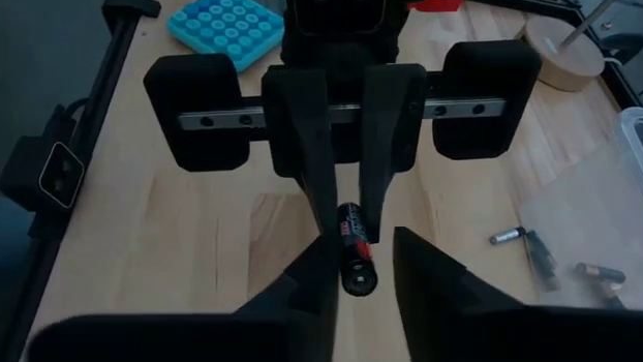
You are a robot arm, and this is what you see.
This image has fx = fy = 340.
- d(the spot at [339, 260], the spot at [26, 331]) (mm): 271
- d(the spot at [142, 173], the spot at [148, 152]) (mm): 23
- Euclidean the spot at [461, 271]–the spot at [628, 113] (mm): 301
- the spot at [628, 113] depth from viewpoint (mm): 266
- depth reading for the spot at [461, 271] (mm): 72
